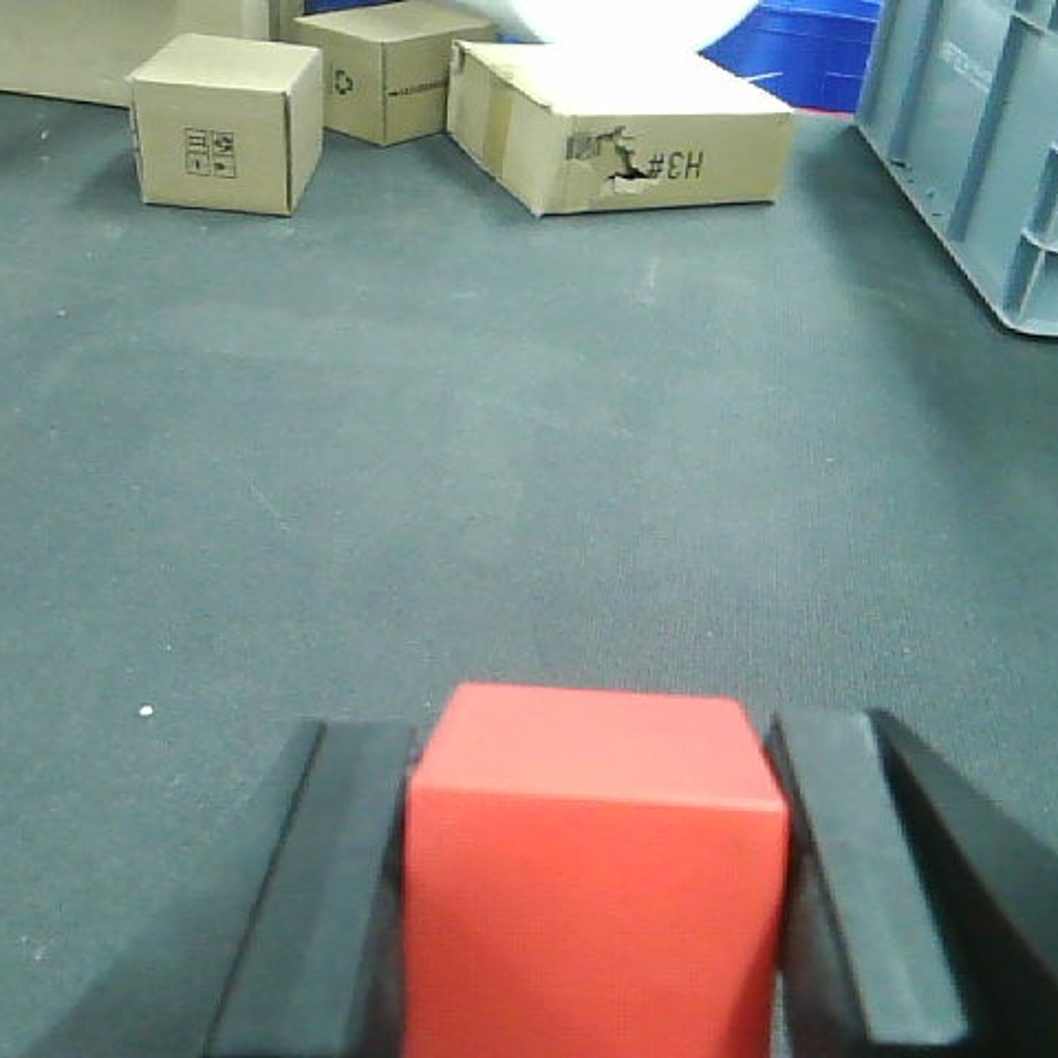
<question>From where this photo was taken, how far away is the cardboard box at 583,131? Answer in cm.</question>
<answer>about 87.7 cm</answer>
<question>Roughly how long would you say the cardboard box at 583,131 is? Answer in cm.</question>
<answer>about 31.9 cm</answer>
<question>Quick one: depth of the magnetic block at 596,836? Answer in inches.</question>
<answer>about 3.6 in</answer>
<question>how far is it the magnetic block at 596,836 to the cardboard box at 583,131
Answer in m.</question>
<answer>about 0.848 m</answer>
